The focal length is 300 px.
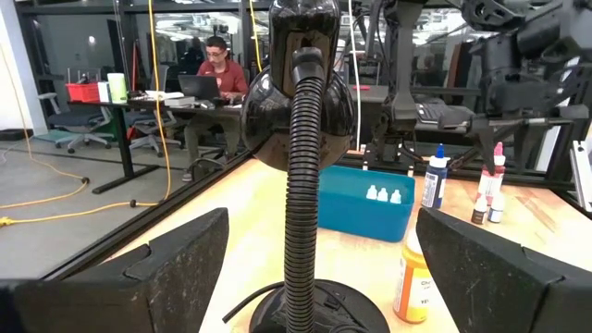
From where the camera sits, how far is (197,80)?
2202 millimetres

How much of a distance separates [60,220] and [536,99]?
2.652 meters

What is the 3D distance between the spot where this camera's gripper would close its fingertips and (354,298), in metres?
0.225

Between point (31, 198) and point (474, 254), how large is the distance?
321.5 centimetres

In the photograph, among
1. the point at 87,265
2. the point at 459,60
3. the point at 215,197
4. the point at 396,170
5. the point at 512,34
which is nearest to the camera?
the point at 87,265

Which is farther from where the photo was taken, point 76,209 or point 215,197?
point 76,209

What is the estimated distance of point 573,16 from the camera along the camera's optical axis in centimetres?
36.2

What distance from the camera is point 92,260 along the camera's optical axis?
366 mm

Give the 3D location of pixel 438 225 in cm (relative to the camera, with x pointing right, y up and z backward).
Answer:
(4.4, -1.7, -9.3)

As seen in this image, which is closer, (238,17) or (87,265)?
(87,265)

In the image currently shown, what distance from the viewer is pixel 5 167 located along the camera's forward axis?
3.016 metres

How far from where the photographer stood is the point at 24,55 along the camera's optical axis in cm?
370.5

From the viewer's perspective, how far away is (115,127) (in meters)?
2.739

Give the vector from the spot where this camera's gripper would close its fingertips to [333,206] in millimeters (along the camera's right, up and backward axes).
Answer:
(43, -37, -350)

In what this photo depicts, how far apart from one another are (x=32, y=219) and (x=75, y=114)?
6.633 ft

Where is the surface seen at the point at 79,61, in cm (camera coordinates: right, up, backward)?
(-280.4, 138.2, -378.2)

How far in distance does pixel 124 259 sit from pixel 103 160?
3949 millimetres

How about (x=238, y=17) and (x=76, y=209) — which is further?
(x=238, y=17)

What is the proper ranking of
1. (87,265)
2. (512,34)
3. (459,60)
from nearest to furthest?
1. (87,265)
2. (512,34)
3. (459,60)

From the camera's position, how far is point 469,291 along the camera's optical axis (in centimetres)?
8.0

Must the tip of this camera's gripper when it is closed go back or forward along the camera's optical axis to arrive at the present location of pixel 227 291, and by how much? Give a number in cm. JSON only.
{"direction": "forward", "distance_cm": 23.0}

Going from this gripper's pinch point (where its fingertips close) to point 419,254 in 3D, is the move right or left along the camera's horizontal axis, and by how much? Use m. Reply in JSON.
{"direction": "right", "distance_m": 0.105}

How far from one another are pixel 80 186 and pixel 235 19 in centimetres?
236.5

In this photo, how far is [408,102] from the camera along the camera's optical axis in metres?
0.665

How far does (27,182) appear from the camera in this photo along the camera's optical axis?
2707 mm

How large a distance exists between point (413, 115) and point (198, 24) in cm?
356.3

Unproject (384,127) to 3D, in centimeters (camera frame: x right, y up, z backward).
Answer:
(19.9, 10.0, -70.0)
